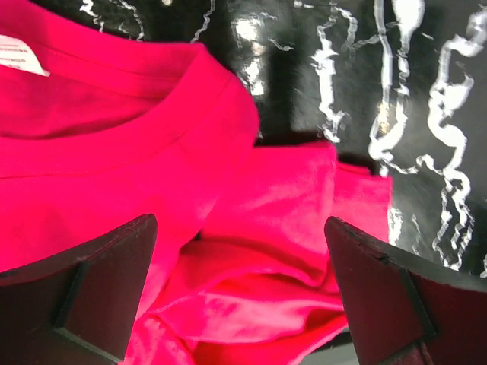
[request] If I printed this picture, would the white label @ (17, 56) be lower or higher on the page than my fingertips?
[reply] Higher.
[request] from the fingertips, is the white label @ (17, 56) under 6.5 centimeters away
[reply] No.
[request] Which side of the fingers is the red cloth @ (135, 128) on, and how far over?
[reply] 5.5 centimeters left.
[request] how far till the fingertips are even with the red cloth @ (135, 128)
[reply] 3.9 centimeters.
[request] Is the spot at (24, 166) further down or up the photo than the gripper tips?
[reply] Up.
